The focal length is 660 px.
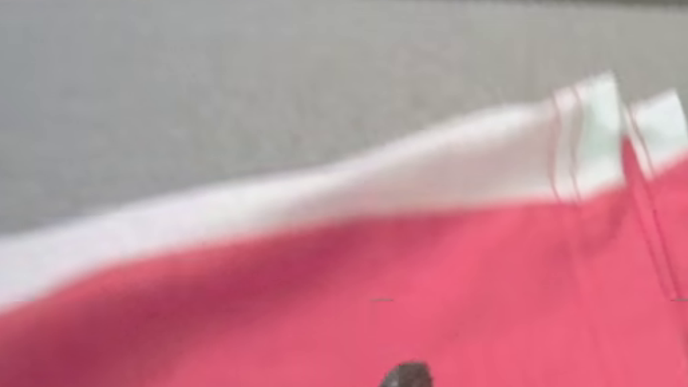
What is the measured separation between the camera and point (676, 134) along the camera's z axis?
16.3 cm

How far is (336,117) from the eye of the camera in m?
0.224

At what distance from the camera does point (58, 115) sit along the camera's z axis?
0.287 m

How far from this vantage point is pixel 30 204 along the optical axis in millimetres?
261

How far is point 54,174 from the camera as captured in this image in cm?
26.4

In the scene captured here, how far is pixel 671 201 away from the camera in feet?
0.495

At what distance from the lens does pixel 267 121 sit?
0.772 ft

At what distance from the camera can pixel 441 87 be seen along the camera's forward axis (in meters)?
0.213

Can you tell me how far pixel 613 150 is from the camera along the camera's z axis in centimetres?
16.9
